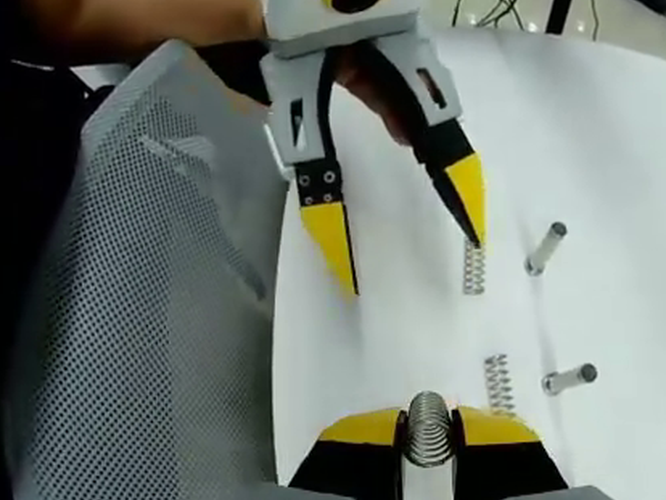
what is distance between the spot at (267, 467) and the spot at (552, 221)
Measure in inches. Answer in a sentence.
The 3D distance between the spot at (267, 467) and the spot at (552, 221) comes to 12.6 inches.
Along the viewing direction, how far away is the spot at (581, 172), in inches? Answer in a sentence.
From the lens, the spot at (581, 172) is about 10.3 inches away.
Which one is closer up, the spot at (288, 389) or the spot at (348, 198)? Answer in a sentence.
Comparing the spot at (288, 389) and the spot at (348, 198), the smaller distance from the camera belongs to the spot at (288, 389).
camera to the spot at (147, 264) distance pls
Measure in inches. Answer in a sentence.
The spot at (147, 264) sits 8.1 inches from the camera.
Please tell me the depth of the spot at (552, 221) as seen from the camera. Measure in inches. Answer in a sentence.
The camera's distance to the spot at (552, 221) comes out to 9.6 inches.
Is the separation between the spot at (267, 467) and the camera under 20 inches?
Yes
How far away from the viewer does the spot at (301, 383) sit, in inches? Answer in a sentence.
The scene depth at the spot at (301, 383) is 9.0 inches.
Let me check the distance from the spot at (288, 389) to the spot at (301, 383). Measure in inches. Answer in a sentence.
The distance of the spot at (288, 389) from the spot at (301, 383) is about 0.4 inches.
